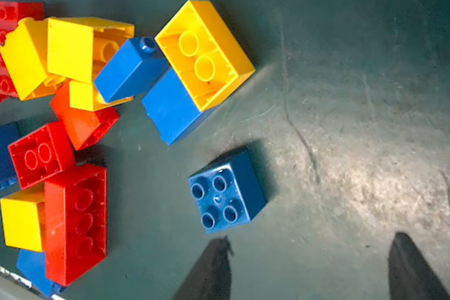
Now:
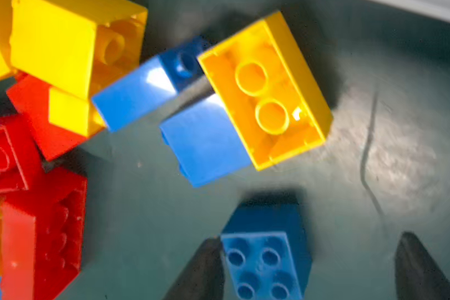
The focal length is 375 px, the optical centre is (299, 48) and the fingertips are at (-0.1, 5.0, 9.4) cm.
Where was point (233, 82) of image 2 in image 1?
[178, 49]
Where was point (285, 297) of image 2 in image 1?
[236, 218]
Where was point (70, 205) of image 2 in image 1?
[94, 189]
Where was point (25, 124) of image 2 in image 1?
[61, 125]
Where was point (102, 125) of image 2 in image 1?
[103, 103]
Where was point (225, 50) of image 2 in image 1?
[170, 28]
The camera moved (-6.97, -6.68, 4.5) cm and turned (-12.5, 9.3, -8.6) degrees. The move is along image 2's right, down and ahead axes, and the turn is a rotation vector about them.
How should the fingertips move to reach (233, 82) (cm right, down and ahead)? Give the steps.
Match in image 1: (178, 49)
Lens distortion: small
Without the rotation = (178, 49) rotated by (12.5, -9.3, 8.6) degrees = (109, -62)
Parallax in y = -62 - 82 = -144 px
Pixels from centre = -62 - 48 = -110 px
Depth = (focal length · move down - pixels from centre · move ahead) / parallax = (375 · (-6.68) - (-110) · 4.5) / (-144) = (-2505 - (-495)) / (-144) = -2010 / (-144) = 14.0 cm
Right of the camera = (x - centre x) · depth / focal length = (233 - 299) · 14.0 / 375 = -2.5 cm
Down from the camera = (y - centre y) · depth / focal length = (82 - 48) · 14.0 / 375 = 1.3 cm
From the fingertips = (right, down, depth) - fingertips = (-2.5, 1.3, 14.0) - (-0.1, 5.0, 9.4) = (-2.4, -3.7, 4.6) cm
Between the fingers? no
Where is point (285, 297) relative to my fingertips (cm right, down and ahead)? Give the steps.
Match in image 1: (236, 218)
Lens distortion: small
Without the rotation = (236, 218) rotated by (12.5, -9.3, 8.6) degrees = (159, 117)
Parallax in y = 117 - 297 = -180 px
Pixels from centre = 117 - 48 = 69 px
Depth = (focal length · move down - pixels from centre · move ahead) / parallax = (375 · (-6.68) - 69 · 4.5) / (-180) = (-2505 - 310.5) / (-180) = -2815.5 / (-180) = 15.6 cm
Right of the camera ≈ -0.6 cm
Down from the camera ≈ 9.7 cm
From the fingertips = (right, down, depth) - fingertips = (-0.6, 9.7, 15.6) - (-0.1, 5.0, 9.4) = (-0.5, 4.7, 6.2) cm
Between the fingers? no
